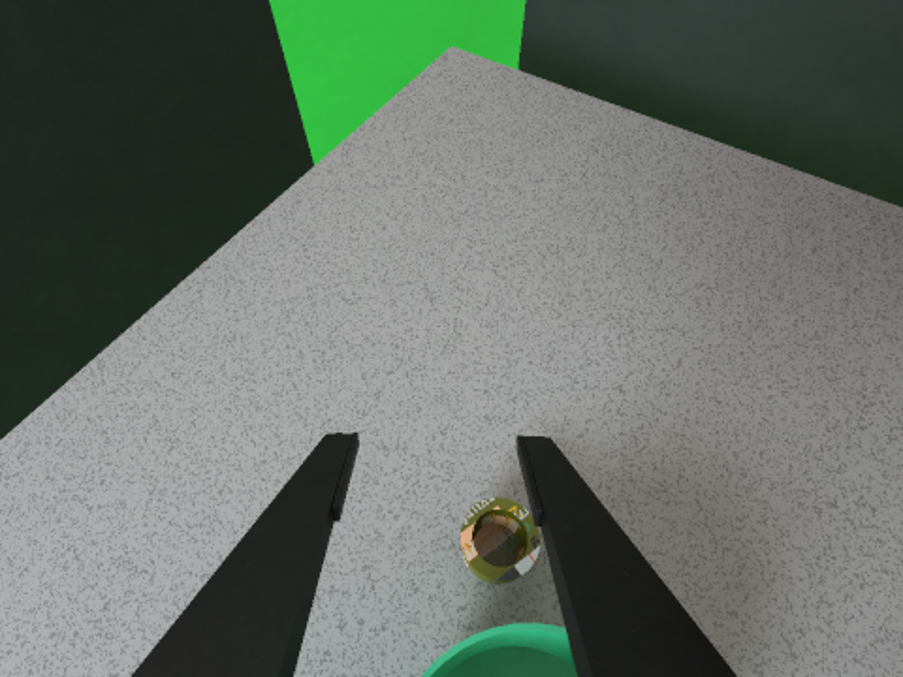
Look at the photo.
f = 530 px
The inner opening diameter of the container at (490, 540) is 0.022 m.
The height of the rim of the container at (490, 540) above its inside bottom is 0.022 m.
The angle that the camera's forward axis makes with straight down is 31°.
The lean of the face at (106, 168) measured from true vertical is 0°.
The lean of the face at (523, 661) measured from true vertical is 90°.
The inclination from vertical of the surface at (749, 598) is 90°.
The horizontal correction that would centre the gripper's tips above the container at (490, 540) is 0.027 m.
